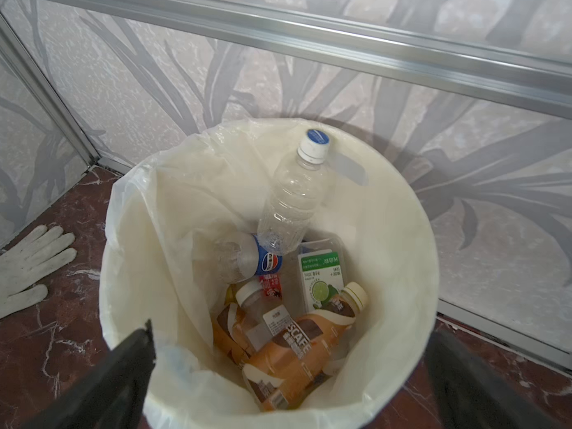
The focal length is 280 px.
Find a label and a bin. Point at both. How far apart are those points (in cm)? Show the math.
Label: at (322, 277), depth ≈ 36.9 cm
Bin: at (196, 189), depth ≈ 31.5 cm
Offset across the image ≈ 18.6 cm
Depth offset = 36.9 − 31.5 = 5.4 cm
Straight-line distance = √(offset across the image² + depth offset²) = √(18.6² + 5.4²) = 19.4 cm
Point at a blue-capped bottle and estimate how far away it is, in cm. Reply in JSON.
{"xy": [300, 181], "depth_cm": 34.7}
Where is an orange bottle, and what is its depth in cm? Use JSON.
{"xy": [284, 366], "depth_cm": 27.6}
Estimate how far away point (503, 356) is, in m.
0.42
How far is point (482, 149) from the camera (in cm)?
29.0
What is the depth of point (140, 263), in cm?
23.0
